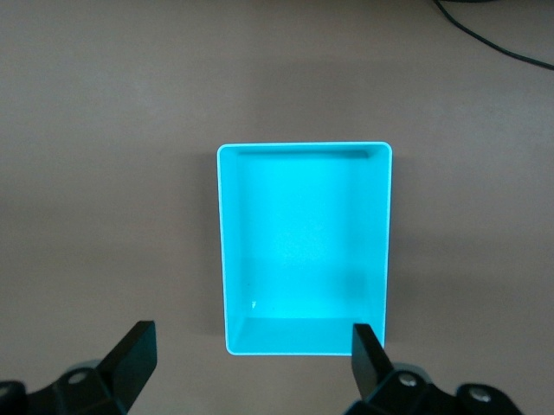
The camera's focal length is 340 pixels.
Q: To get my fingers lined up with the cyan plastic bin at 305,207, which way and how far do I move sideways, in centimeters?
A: 5.9 centimeters to the right
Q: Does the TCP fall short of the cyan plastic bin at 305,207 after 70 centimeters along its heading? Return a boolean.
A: False
